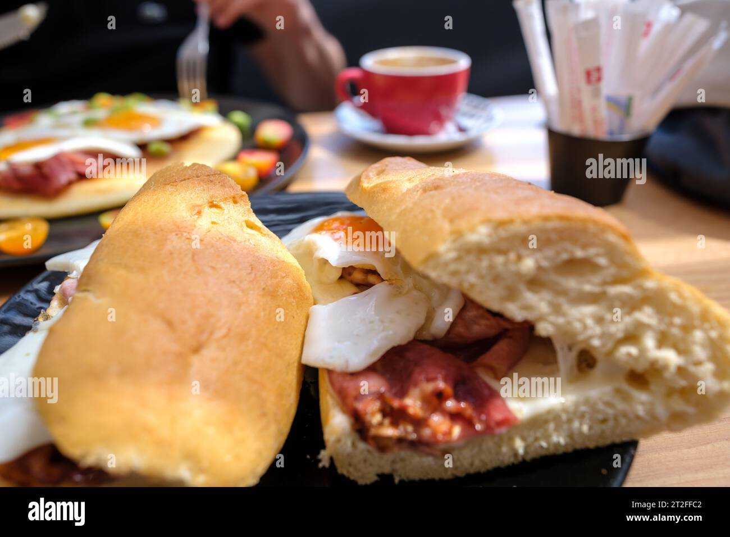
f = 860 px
The estimate for the length of the red coffee cup seen at 407,86 is 10.4 centimeters.
From the viewpoint of this photo, the red coffee cup seen at 407,86 is 66.2 centimeters away.
The white saucer is at a depth of 65.4 centimeters.
The longest measurement of the white saucer is around 13.0 centimeters.
